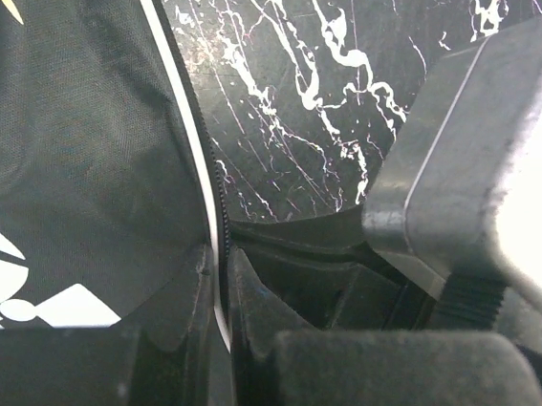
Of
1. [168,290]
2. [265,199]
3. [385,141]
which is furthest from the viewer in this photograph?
[385,141]

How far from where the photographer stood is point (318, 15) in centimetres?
28.0

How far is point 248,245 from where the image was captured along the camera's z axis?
0.594ft

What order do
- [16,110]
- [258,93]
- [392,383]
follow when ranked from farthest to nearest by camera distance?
[258,93]
[16,110]
[392,383]

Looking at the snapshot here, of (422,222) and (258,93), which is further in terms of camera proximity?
(258,93)

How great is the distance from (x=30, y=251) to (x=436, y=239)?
0.687 feet

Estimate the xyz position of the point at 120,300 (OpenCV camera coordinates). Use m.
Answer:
(-0.087, 0.057, 0.233)

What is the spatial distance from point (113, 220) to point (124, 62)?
0.08 metres

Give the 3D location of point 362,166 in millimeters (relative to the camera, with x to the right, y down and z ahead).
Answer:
(75, -30, 353)

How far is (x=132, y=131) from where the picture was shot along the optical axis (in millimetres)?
206

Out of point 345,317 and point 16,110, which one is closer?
point 345,317

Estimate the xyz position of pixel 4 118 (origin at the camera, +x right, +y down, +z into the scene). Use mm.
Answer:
(-126, -40, 183)

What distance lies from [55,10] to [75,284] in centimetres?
14.1

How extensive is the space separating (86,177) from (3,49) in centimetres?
6.9

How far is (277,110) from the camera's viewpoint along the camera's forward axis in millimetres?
284

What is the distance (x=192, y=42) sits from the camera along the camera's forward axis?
0.765ft

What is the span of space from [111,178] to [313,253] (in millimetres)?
119

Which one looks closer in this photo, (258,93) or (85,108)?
(85,108)

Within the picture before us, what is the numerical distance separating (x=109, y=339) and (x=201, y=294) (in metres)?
0.07

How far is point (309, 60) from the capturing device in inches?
11.28

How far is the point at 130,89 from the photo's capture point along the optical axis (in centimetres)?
19.9

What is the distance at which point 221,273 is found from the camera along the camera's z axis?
13.2cm

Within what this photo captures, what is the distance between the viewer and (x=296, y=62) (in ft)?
0.92
